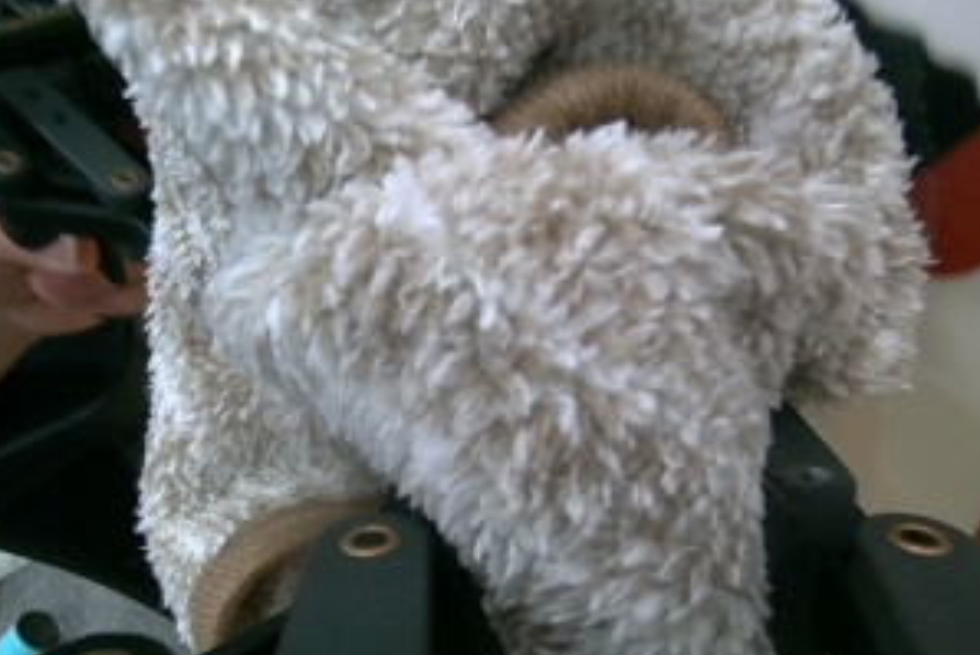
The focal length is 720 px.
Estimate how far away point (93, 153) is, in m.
0.16
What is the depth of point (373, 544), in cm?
7.7
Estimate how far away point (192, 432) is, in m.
0.10
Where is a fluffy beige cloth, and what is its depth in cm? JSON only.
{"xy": [494, 320], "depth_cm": 7.3}
